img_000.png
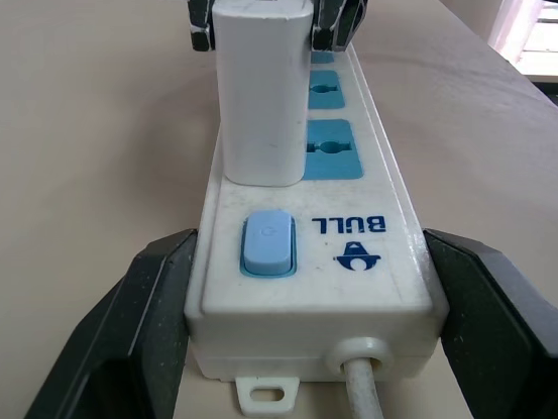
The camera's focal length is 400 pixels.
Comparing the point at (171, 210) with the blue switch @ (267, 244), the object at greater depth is the point at (171, 210).
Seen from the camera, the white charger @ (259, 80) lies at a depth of 0.09 metres.
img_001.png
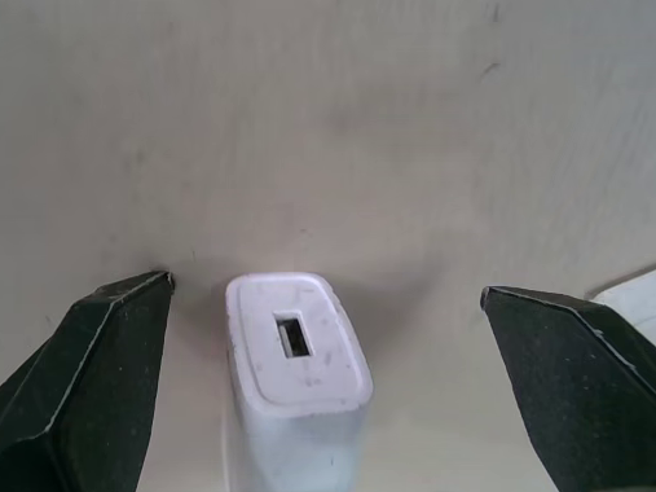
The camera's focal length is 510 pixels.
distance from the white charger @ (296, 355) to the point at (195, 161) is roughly 0.04 metres
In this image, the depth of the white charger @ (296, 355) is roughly 0.10 metres.
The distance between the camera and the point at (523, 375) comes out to 0.09 metres.
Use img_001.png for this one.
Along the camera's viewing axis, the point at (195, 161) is 0.09 metres out.
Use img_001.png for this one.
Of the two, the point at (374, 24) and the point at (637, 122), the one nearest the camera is the point at (374, 24).
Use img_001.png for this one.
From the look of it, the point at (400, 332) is 0.13 metres from the camera.
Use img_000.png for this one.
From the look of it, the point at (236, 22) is 0.08 metres from the camera.
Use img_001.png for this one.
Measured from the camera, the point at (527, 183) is 0.11 metres away.
